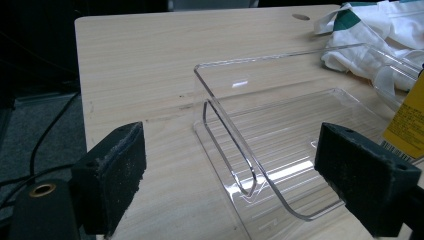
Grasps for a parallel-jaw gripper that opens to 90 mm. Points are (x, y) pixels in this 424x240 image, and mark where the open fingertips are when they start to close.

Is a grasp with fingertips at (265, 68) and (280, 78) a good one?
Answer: No

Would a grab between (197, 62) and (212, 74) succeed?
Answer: No

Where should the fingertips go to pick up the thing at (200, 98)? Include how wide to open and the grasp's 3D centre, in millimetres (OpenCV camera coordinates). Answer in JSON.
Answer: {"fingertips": [[178, 102], [221, 101]], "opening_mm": 43, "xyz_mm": [-12, -18, 215]}

